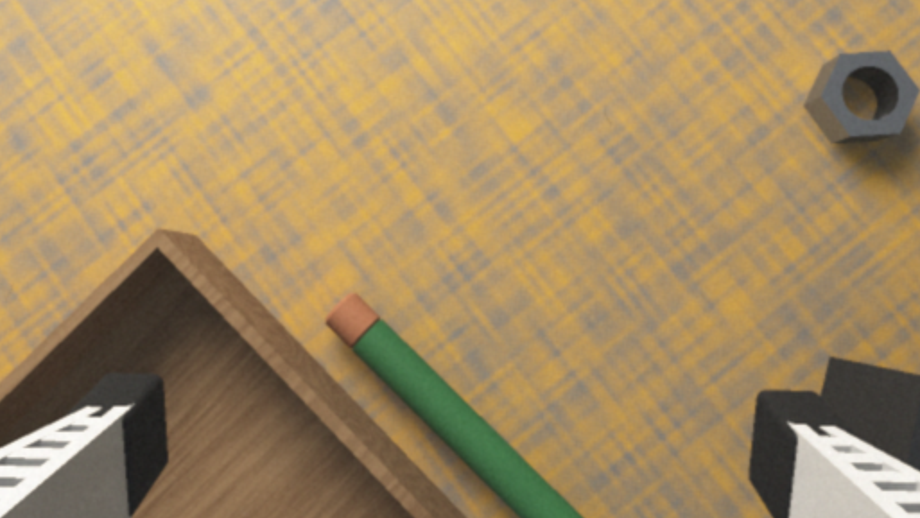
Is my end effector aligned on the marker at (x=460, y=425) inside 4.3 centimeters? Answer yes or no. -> no
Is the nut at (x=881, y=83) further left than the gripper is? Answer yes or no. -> no
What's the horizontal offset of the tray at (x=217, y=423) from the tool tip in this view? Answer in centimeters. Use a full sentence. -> The lateral shift required before the jaws line up with the tray at (x=217, y=423) is 7.5 centimeters to the left.
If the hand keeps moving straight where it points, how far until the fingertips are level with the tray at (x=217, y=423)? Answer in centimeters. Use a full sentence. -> The forward offset of the tray at (x=217, y=423) from the gripper's fingertips along the gripper's pointing direction is 11.1 centimeters.
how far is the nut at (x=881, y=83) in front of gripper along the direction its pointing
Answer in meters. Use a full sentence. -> The axial distance from the jaws to the nut at (x=881, y=83) is 0.139 meters.
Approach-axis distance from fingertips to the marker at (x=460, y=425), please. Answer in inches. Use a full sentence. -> The approach-axis offset between the TCP and the marker at (x=460, y=425) is 4.0 inches.
